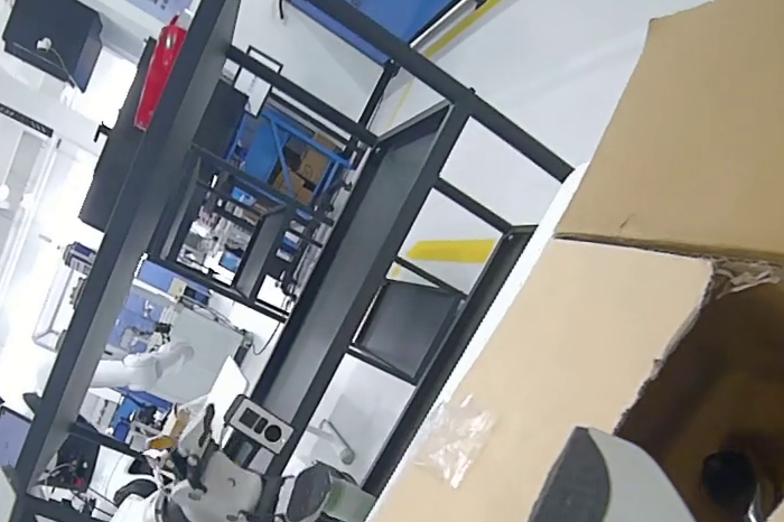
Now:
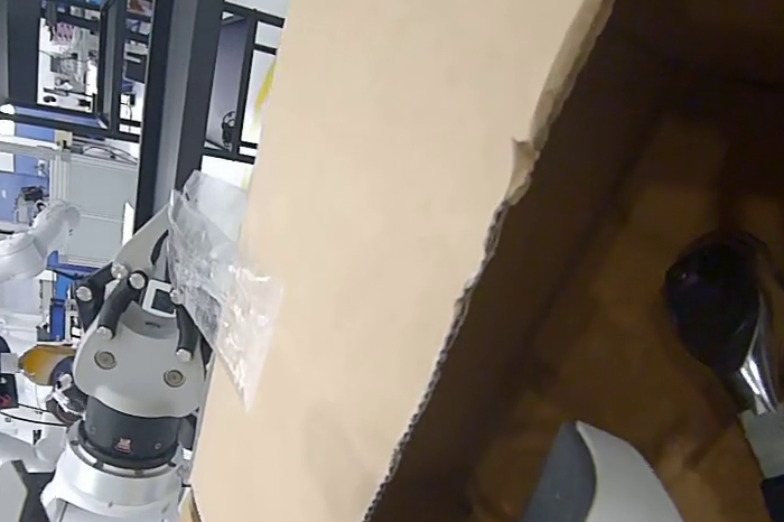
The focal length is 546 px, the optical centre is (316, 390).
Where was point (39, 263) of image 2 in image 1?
[148, 381]
